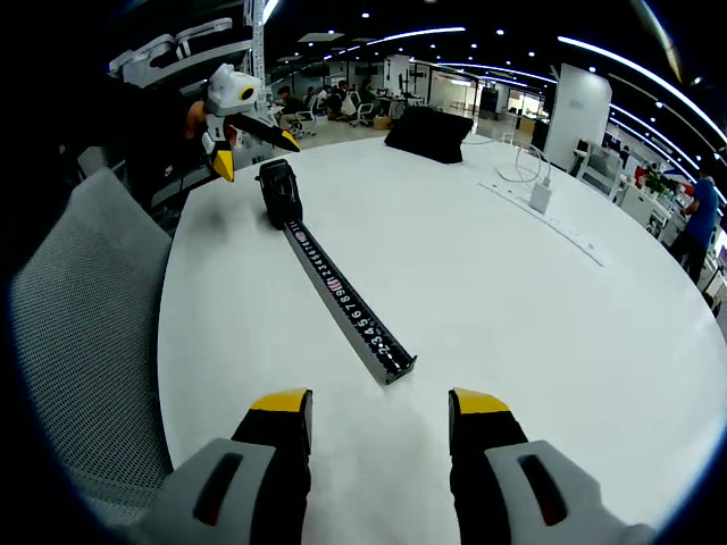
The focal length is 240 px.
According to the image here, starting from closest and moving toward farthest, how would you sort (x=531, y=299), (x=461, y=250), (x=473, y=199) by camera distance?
(x=531, y=299) → (x=461, y=250) → (x=473, y=199)

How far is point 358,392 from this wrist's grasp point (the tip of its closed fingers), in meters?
0.045

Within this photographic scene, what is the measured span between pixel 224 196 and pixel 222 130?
0.646ft

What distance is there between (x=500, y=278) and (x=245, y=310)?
27.1 centimetres

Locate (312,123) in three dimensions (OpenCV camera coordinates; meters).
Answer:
(-1.248, -3.243, 4.160)

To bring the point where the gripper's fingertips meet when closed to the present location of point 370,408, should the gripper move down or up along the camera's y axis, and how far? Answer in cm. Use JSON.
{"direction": "down", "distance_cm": 3.0}

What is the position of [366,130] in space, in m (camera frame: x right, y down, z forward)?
(-0.130, -2.922, 4.093)

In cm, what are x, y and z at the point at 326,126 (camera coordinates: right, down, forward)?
(-100.9, -331.8, 443.8)

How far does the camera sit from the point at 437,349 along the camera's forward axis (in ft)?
0.612

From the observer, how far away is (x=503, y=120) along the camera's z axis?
4280mm

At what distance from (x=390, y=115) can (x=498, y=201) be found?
203.25 inches

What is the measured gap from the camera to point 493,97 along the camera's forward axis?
4.049 meters

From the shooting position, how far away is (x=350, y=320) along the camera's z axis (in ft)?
0.626

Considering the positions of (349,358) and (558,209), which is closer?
(349,358)

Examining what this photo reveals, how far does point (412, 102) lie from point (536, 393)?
18.979ft

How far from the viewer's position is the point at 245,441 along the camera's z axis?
0.199 ft

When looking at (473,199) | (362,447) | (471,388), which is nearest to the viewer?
(362,447)

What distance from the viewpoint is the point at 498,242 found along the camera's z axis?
0.292m

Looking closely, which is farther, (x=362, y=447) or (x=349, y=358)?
(x=349, y=358)

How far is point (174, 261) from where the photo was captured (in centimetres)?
27.2

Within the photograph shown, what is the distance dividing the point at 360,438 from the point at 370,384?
0.140 ft

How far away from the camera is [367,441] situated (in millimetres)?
136

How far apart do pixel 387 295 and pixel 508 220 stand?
255 millimetres

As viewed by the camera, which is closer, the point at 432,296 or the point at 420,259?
the point at 432,296

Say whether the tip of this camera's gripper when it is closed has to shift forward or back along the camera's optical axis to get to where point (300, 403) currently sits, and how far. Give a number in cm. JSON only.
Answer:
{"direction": "back", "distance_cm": 3.7}

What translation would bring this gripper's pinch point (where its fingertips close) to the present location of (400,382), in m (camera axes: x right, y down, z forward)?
(0.016, 0.015, 0.042)

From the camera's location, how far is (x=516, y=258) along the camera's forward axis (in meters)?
0.269
